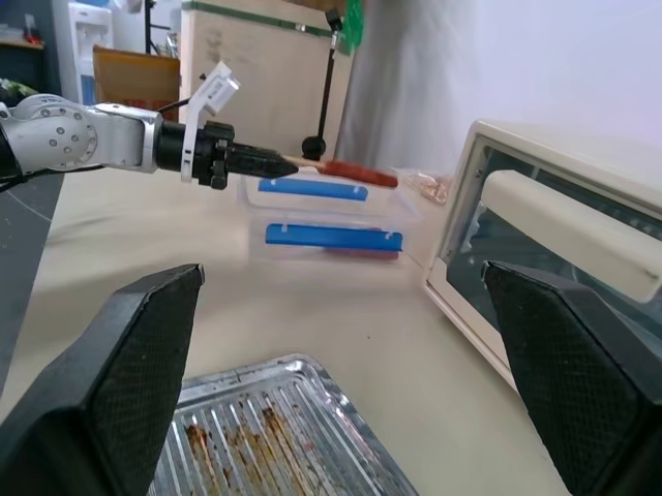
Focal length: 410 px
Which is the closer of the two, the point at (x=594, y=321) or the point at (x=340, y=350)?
Going with the point at (x=594, y=321).
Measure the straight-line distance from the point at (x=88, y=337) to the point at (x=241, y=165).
roughly 36.3 cm
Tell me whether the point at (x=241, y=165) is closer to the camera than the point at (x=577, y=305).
no
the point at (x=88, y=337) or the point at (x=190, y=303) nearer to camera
I'd say the point at (x=88, y=337).
